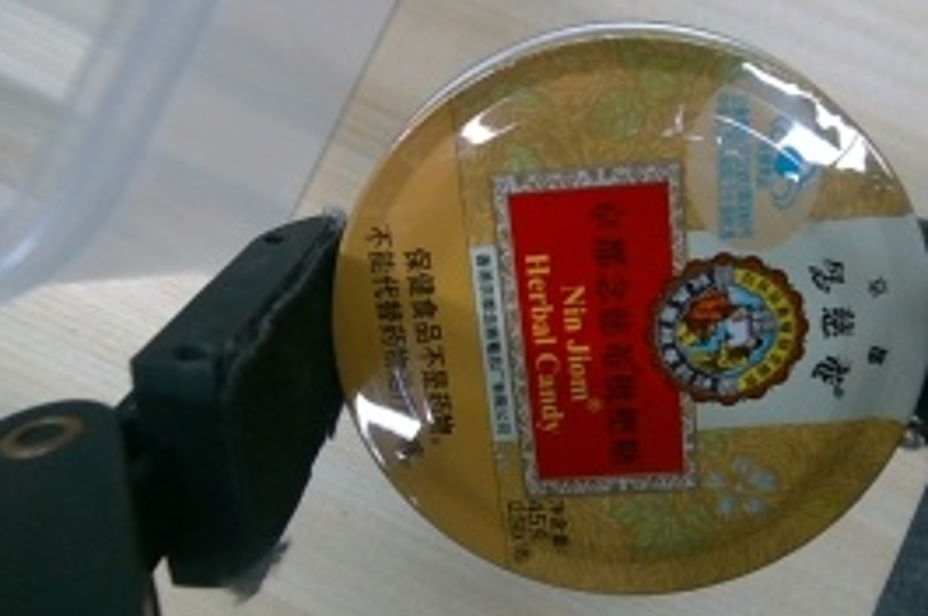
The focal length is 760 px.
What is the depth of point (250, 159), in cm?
21.0
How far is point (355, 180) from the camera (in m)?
0.209
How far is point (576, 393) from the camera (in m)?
0.078
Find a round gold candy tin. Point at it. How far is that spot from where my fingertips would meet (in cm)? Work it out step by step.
Where the fingertips would meet: pixel (611, 275), depth ≈ 11.2 cm
Round gold candy tin: pixel (632, 306), depth ≈ 7.6 cm
Forward = object depth - fingertip depth = 7.6 - 11.2 = -3.6 cm
Right of the fingertips ≈ -0.1 cm
Down from the fingertips ≈ 0.1 cm
Straight-line distance = sqrt(forward^2 + right^2 + down^2) = sqrt((-3.6)^2 + (-0.1)^2 + 0.1^2) = 3.6 cm
